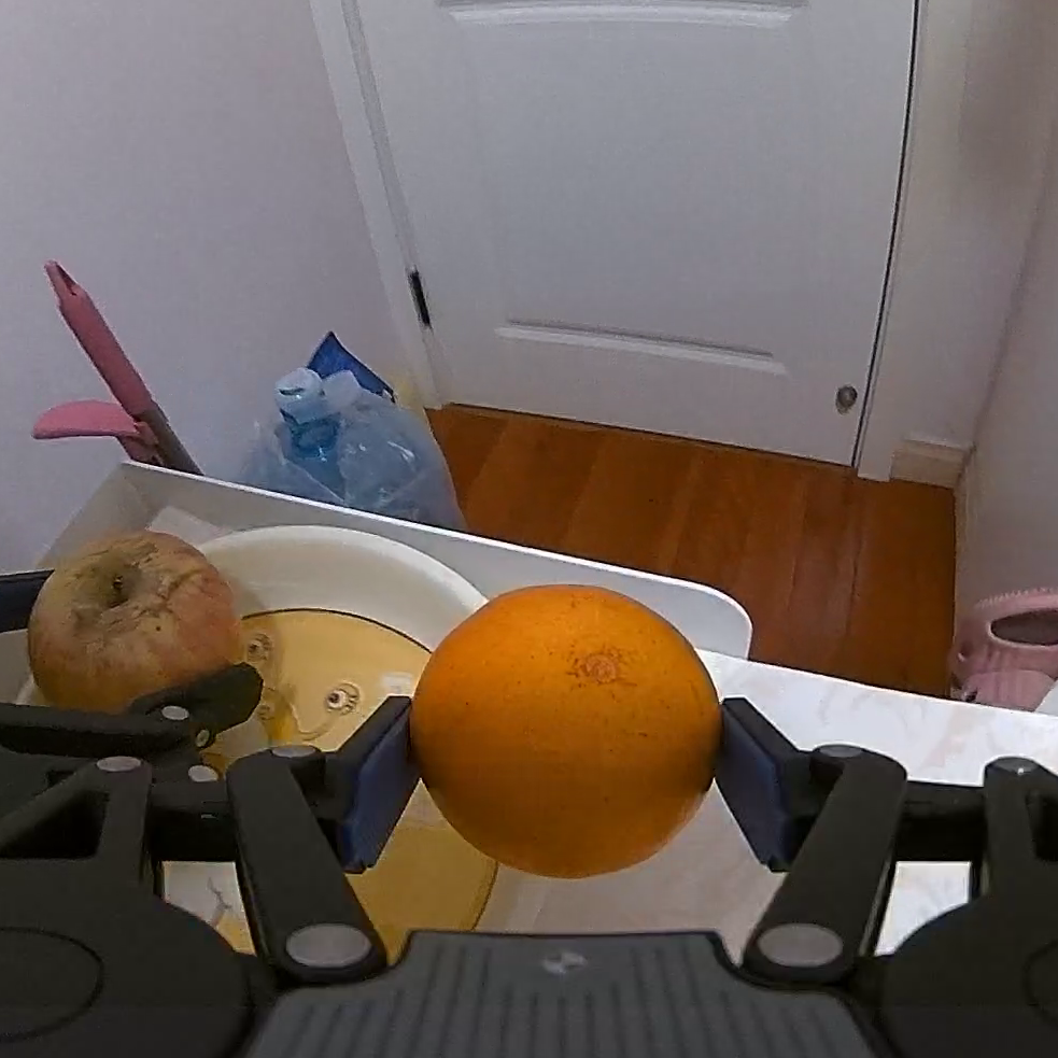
Suppose a leash fixed at the camera lets a toy go as far as the reddish apple located at (133, 616) at most. Could the toy get to the large orange located at (564, 718)?
a: no
b: yes
b
In a mirror-image copy of the picture, is the reddish apple located at (133, 616) farther left than the large orange located at (564, 718)?
a: yes
b: no
b
Towing the reddish apple located at (133, 616) and the large orange located at (564, 718) away from the lens together, is the reddish apple located at (133, 616) the trailing one?
a: no
b: yes
a
Shove the reddish apple located at (133, 616) away from the large orange located at (564, 718): does it go right or left in this picture?
a: left
b: right
a
